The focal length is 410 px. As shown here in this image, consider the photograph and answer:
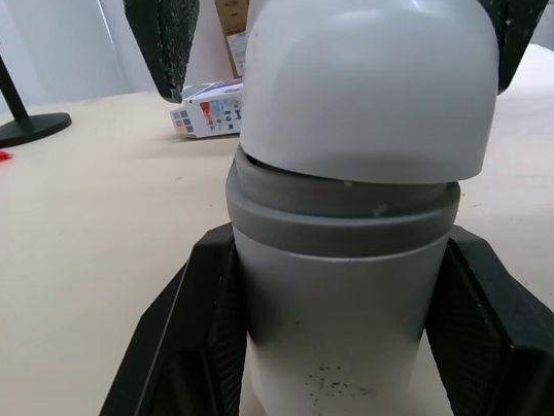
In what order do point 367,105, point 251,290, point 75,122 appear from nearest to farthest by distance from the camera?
point 367,105, point 251,290, point 75,122

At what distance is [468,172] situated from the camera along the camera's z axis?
0.062 metres

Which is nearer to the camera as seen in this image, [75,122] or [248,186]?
[248,186]

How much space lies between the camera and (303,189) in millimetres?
61

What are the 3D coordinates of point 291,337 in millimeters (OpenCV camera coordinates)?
(3, 25, 76)

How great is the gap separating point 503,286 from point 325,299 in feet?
0.096

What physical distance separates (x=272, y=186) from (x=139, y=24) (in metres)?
0.041

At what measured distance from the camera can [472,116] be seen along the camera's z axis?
0.059 meters

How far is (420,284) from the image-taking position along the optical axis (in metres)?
0.070

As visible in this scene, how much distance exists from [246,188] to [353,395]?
0.050 metres

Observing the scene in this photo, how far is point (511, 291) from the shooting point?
6.3cm

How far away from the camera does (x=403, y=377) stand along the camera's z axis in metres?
0.087

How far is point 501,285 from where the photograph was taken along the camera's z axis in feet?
0.210

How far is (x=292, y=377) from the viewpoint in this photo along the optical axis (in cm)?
8.3

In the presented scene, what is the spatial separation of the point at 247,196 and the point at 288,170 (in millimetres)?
10

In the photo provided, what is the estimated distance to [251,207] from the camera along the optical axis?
67 millimetres

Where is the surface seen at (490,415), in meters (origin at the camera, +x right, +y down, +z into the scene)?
(0.034, 0.033, 0.062)

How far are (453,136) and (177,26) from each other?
2.32 inches

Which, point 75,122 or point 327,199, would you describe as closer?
point 327,199

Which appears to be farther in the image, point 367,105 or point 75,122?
point 75,122

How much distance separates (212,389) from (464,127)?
0.185 ft

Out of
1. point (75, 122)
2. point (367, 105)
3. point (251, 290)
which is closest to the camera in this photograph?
point (367, 105)

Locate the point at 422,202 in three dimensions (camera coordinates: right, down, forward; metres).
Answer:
(0.023, -0.001, 0.062)
